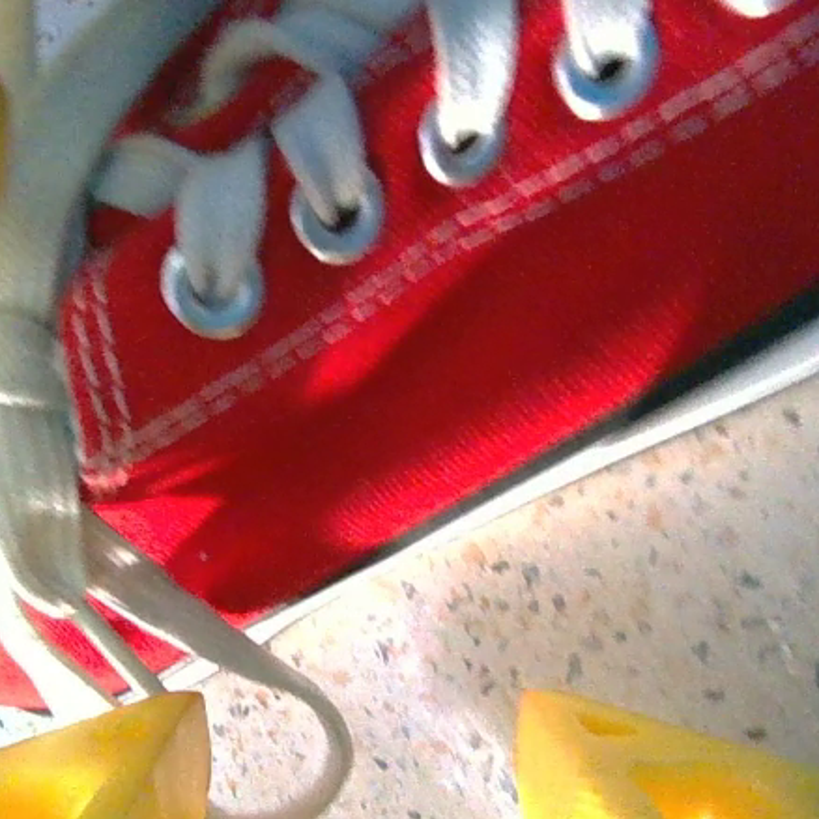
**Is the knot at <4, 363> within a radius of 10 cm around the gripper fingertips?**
Yes.

